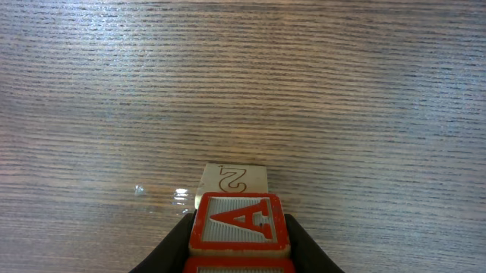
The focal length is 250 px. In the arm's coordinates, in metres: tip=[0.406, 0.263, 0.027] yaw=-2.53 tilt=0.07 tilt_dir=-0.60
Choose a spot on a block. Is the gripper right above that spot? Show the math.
Block: pixel (240, 227)
Where the gripper would land: (242, 177)
Offset right in the image ≈ 0.001 m
Offset up in the image ≈ 0.012 m, after correcting for the viewing angle (in raw pixels, the point is below the landing spot)
Image right, in the arm's axes = (cos(yaw), sin(yaw)) = (cos(-2.53), sin(-2.53)) = (-0.819, -0.574)
Image up, in the arm's axes = (-sin(yaw), cos(yaw)) = (0.574, -0.819)
Move = offset right * image right + offset up * image up = 0.001 * (-0.819, -0.574) + 0.012 * (0.574, -0.819) = (0.006, -0.010) m
Goal = tip + move = (0.406, 0.263) + (0.006, -0.010) = (0.412, 0.253) m
Distance to move = sqrt(0.006^2 + (-0.010)^2) = 0.012 m
Lined up (within 0.02 m)? 0.012 < 0.02, so yes
